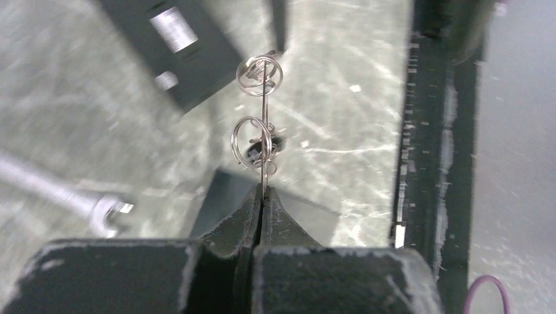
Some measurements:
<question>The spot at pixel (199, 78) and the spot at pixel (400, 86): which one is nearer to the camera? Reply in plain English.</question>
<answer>Between the spot at pixel (199, 78) and the spot at pixel (400, 86), the one closer to the camera is the spot at pixel (199, 78).</answer>
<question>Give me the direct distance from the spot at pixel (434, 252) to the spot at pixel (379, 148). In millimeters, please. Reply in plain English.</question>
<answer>The Euclidean distance from the spot at pixel (434, 252) to the spot at pixel (379, 148) measures 166 millimetres.</answer>
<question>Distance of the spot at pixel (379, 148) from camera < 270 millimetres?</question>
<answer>no</answer>
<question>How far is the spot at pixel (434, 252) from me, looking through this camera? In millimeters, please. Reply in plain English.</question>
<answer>The spot at pixel (434, 252) appears at a camera distance of 391 millimetres.</answer>
